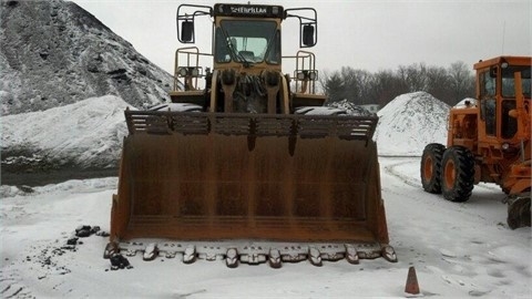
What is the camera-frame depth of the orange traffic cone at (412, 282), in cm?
482.4
